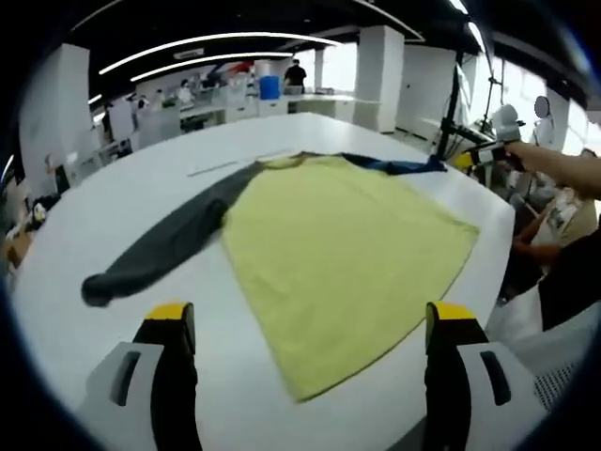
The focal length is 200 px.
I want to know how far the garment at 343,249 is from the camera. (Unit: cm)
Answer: 24.2 cm
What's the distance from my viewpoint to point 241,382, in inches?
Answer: 4.6 in
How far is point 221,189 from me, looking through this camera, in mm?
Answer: 340 mm
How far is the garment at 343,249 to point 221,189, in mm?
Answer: 244 mm
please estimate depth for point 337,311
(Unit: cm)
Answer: 17.7 cm
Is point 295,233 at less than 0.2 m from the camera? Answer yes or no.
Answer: No
